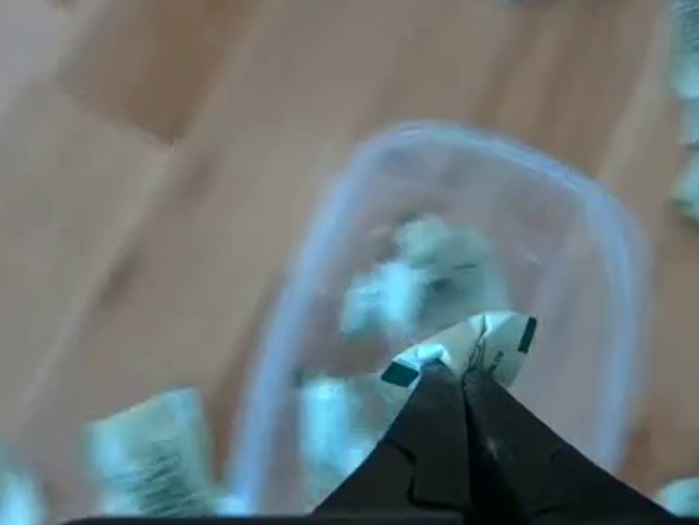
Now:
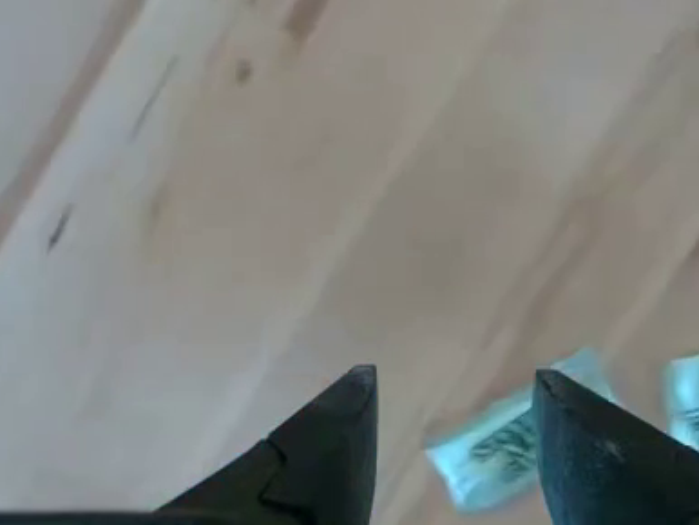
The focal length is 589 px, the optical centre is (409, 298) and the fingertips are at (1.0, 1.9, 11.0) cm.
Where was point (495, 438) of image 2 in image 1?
out of view
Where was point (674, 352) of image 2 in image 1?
[91, 415]
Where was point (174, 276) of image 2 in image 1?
out of view
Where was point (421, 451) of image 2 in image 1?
out of view
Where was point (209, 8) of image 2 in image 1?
out of view
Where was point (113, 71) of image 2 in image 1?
out of view
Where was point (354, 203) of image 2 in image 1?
out of view
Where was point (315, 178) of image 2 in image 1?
out of view
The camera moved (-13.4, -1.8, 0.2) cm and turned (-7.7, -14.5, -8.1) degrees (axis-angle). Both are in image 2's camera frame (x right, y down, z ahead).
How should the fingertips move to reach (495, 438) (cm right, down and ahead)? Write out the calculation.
In image 1: out of view, so can't triangulate
Depth by eye ≈ 18.5 cm
Right of the camera = (x - centre x) × depth / focal length = (495 - 409) × 18.5 / 589 = 2.7 cm
Down from the camera = (y - centre y) × depth / focal length = (438 - 298) × 18.5 / 589 = 4.4 cm
Offset = (right, down, depth) - fingertips = (2.7, 4.4, 18.5) - (1.0, 1.9, 11.0) = (1.7, 2.5, 7.5) cm
Would the fingertips close on that exact spot? no
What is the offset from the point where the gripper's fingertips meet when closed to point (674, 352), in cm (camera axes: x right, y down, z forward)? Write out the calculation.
In image 1: (91, 415)
Lens distortion: small
Without the rotation = (91, 415) rotated by (7.7, 14.5, 8.1) degrees = (260, 296)
Shift in x = 260 - 674 = -414 px
Pixels from centre = 260 - 409 = -149 px
Depth = (focal length × move right - pixels from centre × move ahead) / shift = (589 × (-13.4) - (-149) × 0.2) / (-414) = (-7892.6 - (-29.8)) / (-414) = -7862.8 / (-414) = 19.0 cm
Right of the camera = (x - centre x) × depth / focal length = (674 - 409) × 19.0 / 589 = 8.5 cm
Down from the camera = (y - centre y) × depth / focal length = (352 - 298) × 19.0 / 589 = 1.7 cm
Offset = (right, down, depth) - fingertips = (8.5, 1.7, 19.0) - (1.0, 1.9, 11.0) = (7.5, -0.2, 8.0) cm
Would the fingertips close on that exact spot? no
